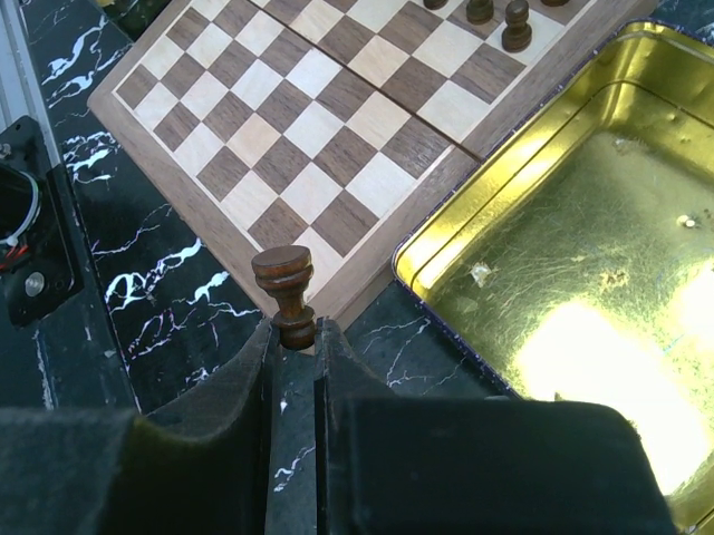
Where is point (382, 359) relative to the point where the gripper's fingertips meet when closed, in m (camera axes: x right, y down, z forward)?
(0.032, 0.034, 0.130)

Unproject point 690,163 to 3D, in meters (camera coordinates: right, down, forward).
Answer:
(0.168, -0.053, 0.255)

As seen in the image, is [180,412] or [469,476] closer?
[469,476]

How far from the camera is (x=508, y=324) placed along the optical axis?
260 millimetres

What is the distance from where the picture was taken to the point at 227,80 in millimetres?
337

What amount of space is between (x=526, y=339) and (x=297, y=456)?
14.3 cm

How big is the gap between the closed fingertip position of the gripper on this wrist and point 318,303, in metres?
0.124

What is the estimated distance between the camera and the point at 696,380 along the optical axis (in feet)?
0.753

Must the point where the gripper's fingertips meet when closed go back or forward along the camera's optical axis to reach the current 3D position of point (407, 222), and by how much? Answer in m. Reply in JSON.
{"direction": "forward", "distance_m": 0.121}

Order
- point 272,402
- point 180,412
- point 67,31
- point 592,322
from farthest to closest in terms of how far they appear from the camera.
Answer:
1. point 67,31
2. point 592,322
3. point 272,402
4. point 180,412

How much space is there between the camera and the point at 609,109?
0.272 meters

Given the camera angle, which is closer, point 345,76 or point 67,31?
point 345,76

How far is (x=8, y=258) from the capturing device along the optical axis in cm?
38.2

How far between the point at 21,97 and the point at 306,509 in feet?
1.522

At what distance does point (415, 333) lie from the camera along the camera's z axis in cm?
27.7

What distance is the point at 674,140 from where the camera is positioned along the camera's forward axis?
260mm

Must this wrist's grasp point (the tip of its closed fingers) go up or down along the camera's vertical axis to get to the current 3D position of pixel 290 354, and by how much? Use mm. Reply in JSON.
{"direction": "down", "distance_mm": 35}

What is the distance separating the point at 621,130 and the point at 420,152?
0.107 meters

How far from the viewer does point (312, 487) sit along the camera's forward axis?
0.270 m

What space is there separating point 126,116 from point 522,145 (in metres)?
0.287

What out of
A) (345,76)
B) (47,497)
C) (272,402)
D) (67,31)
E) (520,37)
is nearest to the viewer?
(47,497)

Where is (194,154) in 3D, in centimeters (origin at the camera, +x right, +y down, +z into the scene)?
(-11.3, -7.8, 32.9)

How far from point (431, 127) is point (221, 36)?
18.2 centimetres

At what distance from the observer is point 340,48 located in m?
0.314

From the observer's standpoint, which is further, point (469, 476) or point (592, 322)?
point (592, 322)

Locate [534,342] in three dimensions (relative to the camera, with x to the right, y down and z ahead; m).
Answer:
(0.091, 0.039, 0.254)

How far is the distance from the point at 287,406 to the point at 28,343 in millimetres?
229
